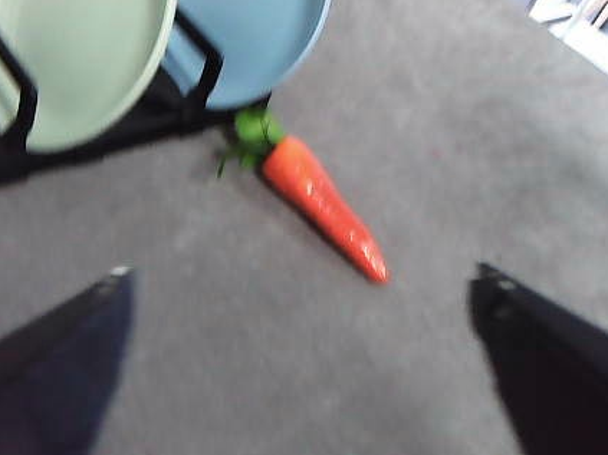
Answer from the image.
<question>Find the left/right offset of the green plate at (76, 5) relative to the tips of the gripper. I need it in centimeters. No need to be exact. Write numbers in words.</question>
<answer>Left by seventeen centimetres</answer>
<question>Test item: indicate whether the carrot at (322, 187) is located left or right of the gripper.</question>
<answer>Right</answer>
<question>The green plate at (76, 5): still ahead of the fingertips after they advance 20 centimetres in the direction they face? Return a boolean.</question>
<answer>True</answer>
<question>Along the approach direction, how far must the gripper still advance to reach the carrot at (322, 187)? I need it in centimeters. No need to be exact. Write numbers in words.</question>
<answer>Thirty-seven centimetres</answer>
